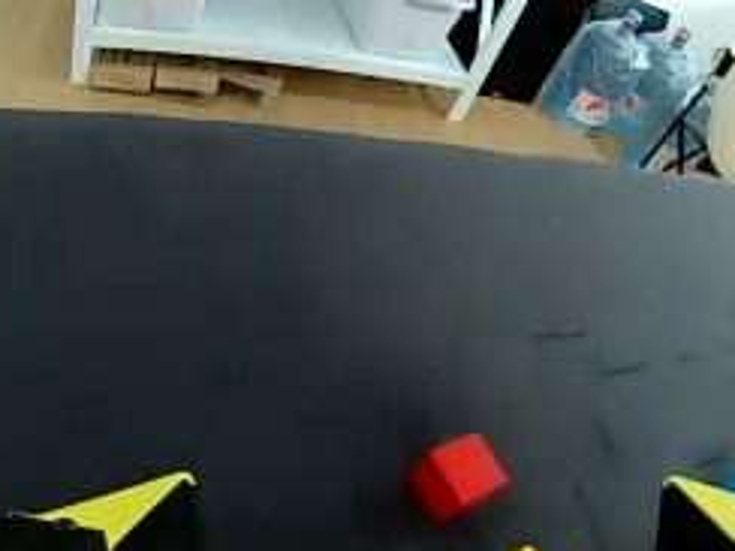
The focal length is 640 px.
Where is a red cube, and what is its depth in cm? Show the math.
Location: (462, 474)
Edges: (419, 495), (494, 458)
Apparent span = √((494 − 419)² + (495 − 458)²) = 84 px
Actual span ≈ 4.0 cm
Depth = focal length × actual span ÷ apparent span = 640 × 4.0 ÷ 84 = 30.5 cm
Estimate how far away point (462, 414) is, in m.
0.340
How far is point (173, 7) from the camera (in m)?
1.329
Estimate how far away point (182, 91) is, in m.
1.515
